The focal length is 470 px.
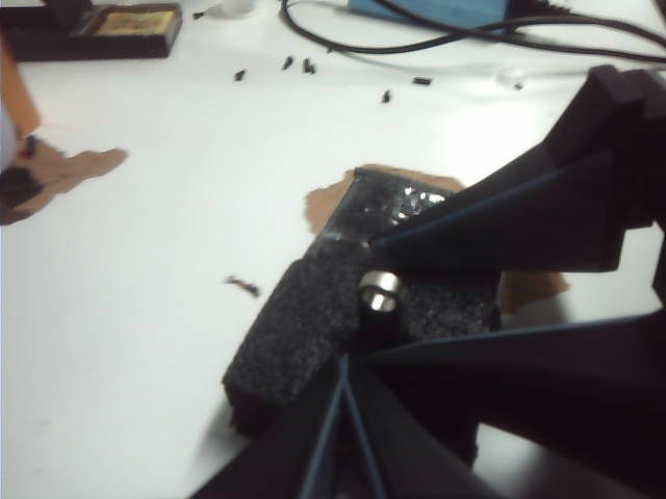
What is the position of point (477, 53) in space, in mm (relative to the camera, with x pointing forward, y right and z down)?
(366, 104, -153)

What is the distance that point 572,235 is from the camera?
13.7 cm

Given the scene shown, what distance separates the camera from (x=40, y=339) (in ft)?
0.592

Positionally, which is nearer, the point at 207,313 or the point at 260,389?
the point at 260,389

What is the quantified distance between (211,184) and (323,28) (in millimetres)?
206

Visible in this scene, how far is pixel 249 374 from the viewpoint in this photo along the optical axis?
0.132m

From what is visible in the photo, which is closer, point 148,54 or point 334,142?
point 334,142

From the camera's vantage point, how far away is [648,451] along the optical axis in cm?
8.6

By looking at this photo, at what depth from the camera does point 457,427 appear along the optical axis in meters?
0.124

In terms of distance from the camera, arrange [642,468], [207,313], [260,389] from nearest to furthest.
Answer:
1. [642,468]
2. [260,389]
3. [207,313]

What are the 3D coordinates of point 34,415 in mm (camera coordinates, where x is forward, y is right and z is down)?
(160, -104, 56)

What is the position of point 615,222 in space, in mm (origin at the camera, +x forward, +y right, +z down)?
(133, 77, -8)

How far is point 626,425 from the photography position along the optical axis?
8.6 centimetres

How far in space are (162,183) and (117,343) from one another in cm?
9.9

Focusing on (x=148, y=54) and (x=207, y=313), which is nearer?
(x=207, y=313)

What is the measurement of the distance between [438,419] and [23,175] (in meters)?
0.251

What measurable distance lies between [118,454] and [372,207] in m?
0.120

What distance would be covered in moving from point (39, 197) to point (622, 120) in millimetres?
255

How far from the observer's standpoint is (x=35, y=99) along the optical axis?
31.2 centimetres

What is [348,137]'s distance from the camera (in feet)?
0.929

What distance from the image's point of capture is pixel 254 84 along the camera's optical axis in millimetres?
322

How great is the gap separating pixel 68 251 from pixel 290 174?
11.3 cm

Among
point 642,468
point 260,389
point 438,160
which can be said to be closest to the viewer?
point 642,468
